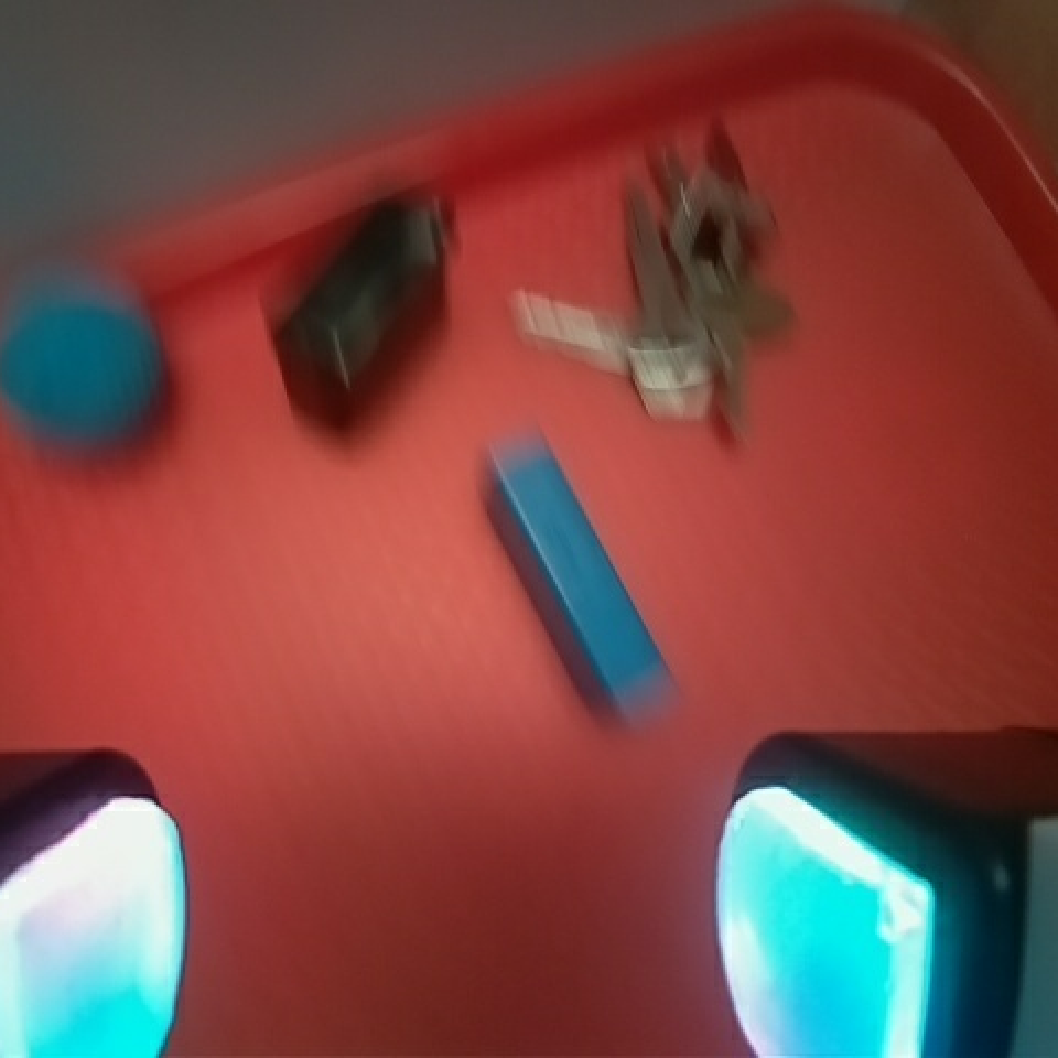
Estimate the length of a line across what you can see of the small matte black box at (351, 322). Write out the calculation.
Actual size ~ 5.7 cm
Opposite edges: (291, 399), (442, 207)
Size in pixels = sqrt((442 - 291)**2 + (399 - 207)**2) = 244 px
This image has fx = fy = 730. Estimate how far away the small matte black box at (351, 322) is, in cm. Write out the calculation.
Distance = focal length * actual size / size in pixels = 730 * 5.7 / 244 = 17.1 cm
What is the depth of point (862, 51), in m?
0.209
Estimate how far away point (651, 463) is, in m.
0.193
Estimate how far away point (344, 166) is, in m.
0.195
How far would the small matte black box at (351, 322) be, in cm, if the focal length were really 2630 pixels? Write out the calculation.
Distance = focal length * actual size / size in pixels = 2630 * 5.7 / 244 = 61.4 cm
